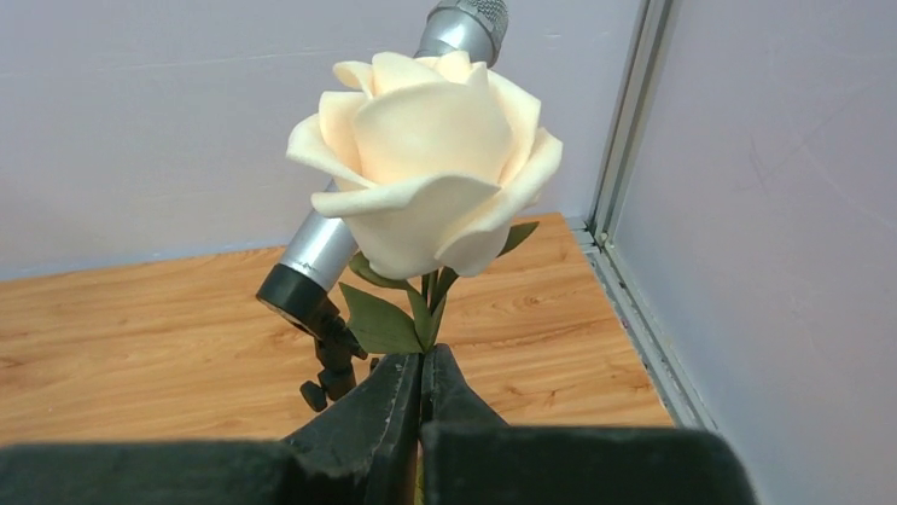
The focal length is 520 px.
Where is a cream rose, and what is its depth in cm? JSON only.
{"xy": [429, 144], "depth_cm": 8.6}
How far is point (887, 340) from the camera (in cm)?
33.5
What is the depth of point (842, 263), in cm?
36.1
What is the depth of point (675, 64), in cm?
51.9
